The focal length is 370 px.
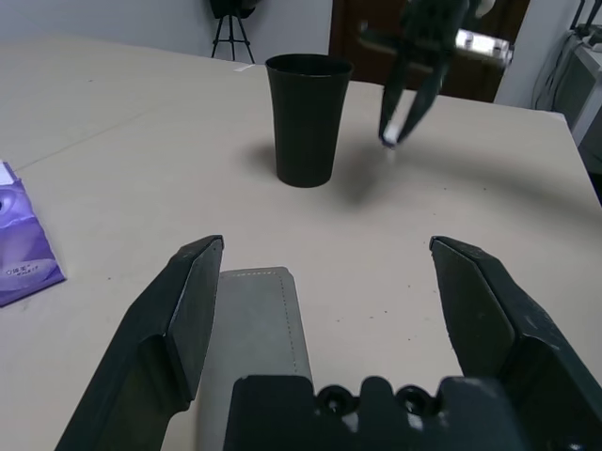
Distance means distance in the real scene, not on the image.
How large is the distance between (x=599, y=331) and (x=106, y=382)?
30.0cm

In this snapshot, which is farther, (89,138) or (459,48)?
(89,138)

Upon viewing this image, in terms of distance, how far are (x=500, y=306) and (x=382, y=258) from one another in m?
0.219

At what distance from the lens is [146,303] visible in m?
0.084

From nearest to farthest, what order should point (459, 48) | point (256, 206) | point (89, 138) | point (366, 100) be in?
point (459, 48) → point (256, 206) → point (89, 138) → point (366, 100)

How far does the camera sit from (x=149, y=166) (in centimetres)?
40.8

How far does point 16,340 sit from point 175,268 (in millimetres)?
204

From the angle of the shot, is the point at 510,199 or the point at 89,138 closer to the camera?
the point at 510,199

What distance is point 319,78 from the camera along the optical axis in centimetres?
30.7

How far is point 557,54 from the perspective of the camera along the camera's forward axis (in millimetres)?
1805

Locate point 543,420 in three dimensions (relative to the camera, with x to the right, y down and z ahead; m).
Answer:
(0.047, 0.038, 0.072)

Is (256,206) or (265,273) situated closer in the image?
(265,273)

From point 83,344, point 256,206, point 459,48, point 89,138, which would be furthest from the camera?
point 89,138

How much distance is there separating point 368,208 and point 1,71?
2.398ft

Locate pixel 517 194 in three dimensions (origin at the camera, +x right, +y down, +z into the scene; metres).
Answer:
(0.229, -0.035, 0.389)

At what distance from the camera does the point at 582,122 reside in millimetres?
1209

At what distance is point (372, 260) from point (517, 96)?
210.3cm

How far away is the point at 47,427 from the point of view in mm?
187

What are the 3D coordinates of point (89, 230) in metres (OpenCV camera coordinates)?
(-0.182, 0.003, 0.316)

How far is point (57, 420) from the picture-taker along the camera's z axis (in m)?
0.190

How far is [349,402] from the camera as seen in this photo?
58 millimetres

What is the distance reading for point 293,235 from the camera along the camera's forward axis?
0.322 m

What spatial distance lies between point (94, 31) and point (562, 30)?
6.835ft
